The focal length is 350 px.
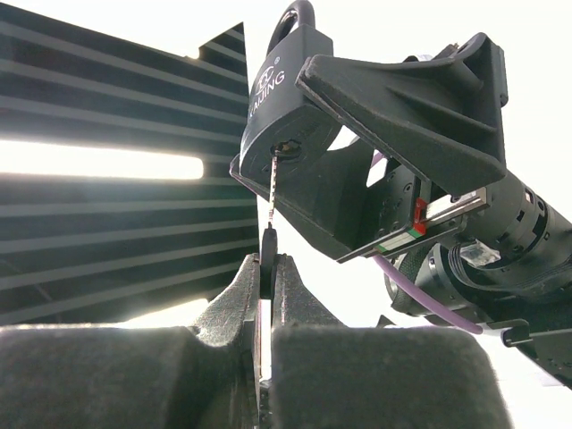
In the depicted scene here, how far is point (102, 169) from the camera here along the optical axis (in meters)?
1.906

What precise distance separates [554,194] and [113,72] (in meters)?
2.170

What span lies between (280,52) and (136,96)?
7.338 feet

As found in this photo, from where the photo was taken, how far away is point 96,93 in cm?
190.5

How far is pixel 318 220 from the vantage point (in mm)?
183

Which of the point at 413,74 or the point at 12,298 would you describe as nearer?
the point at 413,74

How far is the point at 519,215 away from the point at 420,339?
0.189 meters

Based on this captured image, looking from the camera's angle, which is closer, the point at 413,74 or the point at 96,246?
the point at 413,74

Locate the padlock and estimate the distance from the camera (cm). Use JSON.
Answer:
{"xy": [284, 98], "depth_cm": 13.3}

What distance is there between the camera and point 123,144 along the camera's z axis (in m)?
2.010

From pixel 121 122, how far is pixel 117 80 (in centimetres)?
24.9

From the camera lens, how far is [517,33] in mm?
602

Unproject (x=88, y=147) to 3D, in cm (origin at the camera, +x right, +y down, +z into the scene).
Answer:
(-107.0, -36.8, 185.1)

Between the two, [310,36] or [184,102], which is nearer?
[310,36]

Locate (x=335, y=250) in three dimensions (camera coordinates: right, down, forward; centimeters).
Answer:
(2.6, 1.9, 19.3)

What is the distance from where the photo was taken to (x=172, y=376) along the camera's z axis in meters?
0.035

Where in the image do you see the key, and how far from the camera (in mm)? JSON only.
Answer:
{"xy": [267, 248], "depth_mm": 133}

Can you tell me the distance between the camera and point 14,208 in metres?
1.585

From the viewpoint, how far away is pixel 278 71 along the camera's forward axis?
14.3 cm
